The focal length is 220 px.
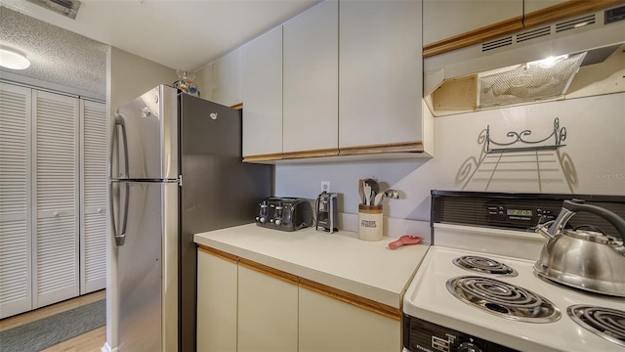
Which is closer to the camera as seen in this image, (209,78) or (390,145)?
(390,145)

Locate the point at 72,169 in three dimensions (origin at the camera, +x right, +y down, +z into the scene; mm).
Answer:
(-2634, -70, 2432)

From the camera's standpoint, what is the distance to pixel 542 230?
833mm

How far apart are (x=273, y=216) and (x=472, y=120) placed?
1.27m

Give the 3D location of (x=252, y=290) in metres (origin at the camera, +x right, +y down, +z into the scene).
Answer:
(-0.29, 0.55, 1.06)

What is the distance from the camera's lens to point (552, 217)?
2.99 ft

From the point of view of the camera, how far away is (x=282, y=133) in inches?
54.7

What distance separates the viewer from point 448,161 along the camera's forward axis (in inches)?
45.8

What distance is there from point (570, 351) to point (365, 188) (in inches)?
35.3

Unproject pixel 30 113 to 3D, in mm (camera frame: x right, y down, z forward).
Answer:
(-2794, -615, 2195)

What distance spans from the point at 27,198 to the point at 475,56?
12.2 feet

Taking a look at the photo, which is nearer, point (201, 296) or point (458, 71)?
point (458, 71)

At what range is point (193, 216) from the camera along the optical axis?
1.33 metres

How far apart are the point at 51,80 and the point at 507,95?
381cm

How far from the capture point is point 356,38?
1105 mm

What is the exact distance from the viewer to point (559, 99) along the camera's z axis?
3.11ft

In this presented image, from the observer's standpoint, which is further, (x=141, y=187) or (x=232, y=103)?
(x=232, y=103)

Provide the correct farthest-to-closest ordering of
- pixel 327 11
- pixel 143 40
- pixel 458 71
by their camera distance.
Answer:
1. pixel 143 40
2. pixel 327 11
3. pixel 458 71

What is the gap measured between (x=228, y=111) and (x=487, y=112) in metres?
1.52

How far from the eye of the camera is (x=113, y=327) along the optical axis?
1.65 meters

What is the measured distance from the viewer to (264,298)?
1.01m

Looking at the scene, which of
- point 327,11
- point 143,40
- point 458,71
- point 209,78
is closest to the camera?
point 458,71

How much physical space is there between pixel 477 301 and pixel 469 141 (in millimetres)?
783
